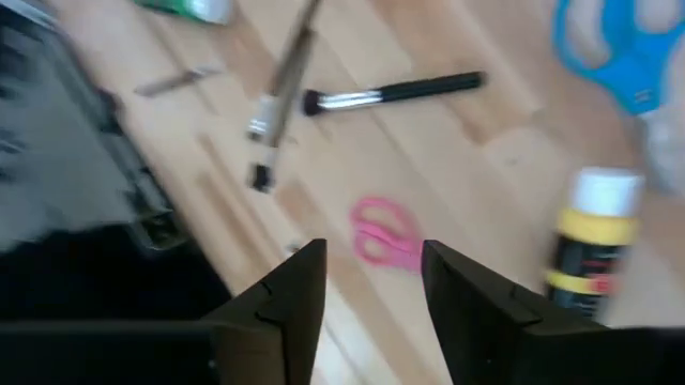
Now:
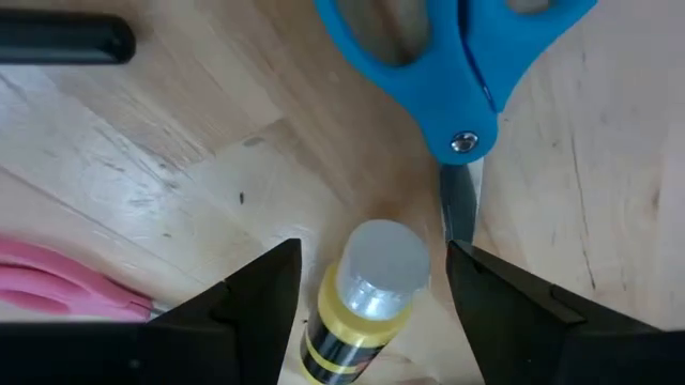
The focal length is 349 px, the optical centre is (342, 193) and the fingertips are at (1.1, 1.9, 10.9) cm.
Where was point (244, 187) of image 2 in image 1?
[513, 154]
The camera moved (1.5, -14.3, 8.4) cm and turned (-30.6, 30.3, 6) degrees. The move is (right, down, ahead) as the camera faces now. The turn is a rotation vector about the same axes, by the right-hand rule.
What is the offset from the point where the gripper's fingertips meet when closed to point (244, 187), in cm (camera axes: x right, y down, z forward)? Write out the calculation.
Same point in image 1: (513, 154)
Lens distortion: small
Corrected for the turn = (513, 154) rotated by (30.6, -30.3, -6) degrees = (311, -67)
Disparity in y = -67 - 187 = -254 px
Pixels from centre = -67 - 193 = -260 px
Depth = (focal length * move down - pixels from centre * move ahead) / disparity = (349 * (-14.3) - (-260) * 8.4) / (-254) = (-4990.7 - (-2184)) / (-254) = -2806.7 / (-254) = 11.0 cm
Right of the camera = (x - centre x) * depth / focal length = (244 - 342) * 11.0 / 349 = -3.1 cm
Down from the camera = (y - centre y) * depth / focal length = (187 - 193) * 11.0 / 349 = -0.2 cm
Offset = (right, down, depth) - fingertips = (-3.1, -0.2, 11.0) - (1.1, 1.9, 10.9) = (-4.2, -2.1, 0.1) cm
Between the fingers? no
